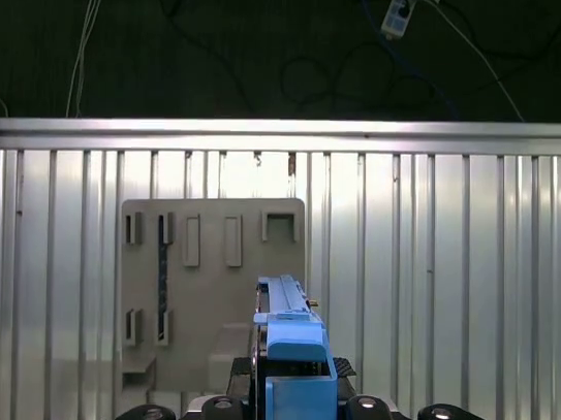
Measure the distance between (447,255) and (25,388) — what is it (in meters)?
0.52

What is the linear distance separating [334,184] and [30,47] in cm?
135.0

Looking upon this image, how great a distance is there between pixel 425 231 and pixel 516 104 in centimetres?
108.0

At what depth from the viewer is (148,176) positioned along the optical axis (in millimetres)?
470

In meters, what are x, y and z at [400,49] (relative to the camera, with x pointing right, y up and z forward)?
(0.378, 0.510, 1.319)

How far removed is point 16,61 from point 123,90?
390 mm

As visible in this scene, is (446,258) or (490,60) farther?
(490,60)

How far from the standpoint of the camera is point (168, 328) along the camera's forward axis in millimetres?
437

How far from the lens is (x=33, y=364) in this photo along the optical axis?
45.7 centimetres

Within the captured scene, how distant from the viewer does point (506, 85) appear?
132.0cm

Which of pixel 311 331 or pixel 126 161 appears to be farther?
pixel 126 161

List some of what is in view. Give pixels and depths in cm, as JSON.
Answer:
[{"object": "disk", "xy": [289, 322], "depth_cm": 13.2}, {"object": "grey fixture plate", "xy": [213, 277], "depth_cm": 45.5}, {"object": "slatted metal table", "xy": [470, 277], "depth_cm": 47.5}]

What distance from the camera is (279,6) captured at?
132.4 cm

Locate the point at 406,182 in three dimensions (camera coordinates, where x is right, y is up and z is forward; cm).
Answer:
(14.4, 3.2, 47.8)

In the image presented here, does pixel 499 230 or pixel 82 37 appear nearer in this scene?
pixel 499 230

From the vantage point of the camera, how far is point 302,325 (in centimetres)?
13.0

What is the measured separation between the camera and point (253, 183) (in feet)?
1.55

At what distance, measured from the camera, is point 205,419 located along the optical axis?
98 millimetres
